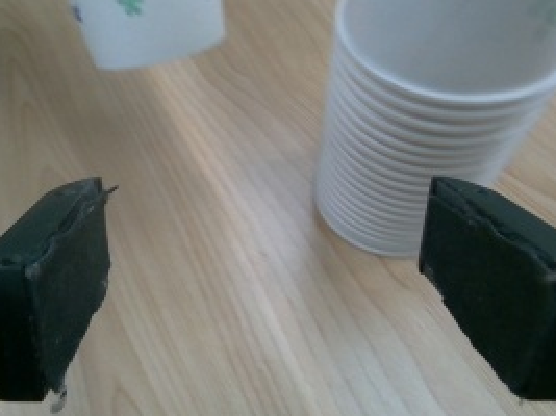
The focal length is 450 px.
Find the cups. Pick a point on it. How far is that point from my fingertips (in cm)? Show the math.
Where the fingertips would meet: at (264, 207), depth ≈ 11.2 cm
Cups: at (455, 88), depth ≈ 12.6 cm
Forward = object depth − fingertip depth = 12.6 − 11.2 = 1.4 cm
Right of the fingertips ≈ 5.4 cm
Down from the fingertips ≈ -3.2 cm
Total distance = √(forward² + right² + down²) = √(1.4² + 5.4² + (-3.2)²) = 6.4 cm
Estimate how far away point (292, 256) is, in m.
0.21
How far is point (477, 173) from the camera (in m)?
0.16
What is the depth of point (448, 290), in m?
0.09
